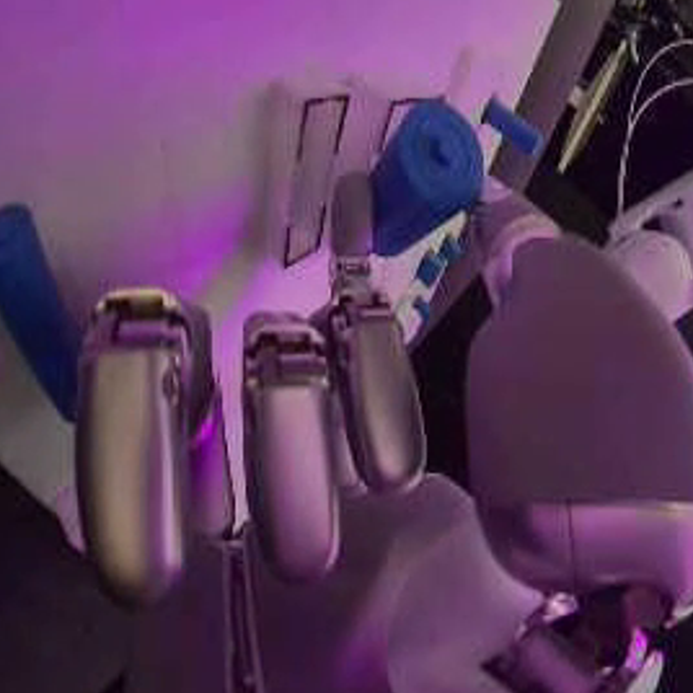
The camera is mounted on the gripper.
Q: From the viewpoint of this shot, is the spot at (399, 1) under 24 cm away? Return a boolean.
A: True
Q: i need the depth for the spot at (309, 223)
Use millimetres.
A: About 130 mm
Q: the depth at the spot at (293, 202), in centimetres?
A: About 11.6 cm
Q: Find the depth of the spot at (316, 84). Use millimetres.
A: About 105 mm
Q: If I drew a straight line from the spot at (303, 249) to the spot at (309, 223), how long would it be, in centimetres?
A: About 1.1 cm
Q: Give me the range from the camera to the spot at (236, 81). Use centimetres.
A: About 8.5 cm
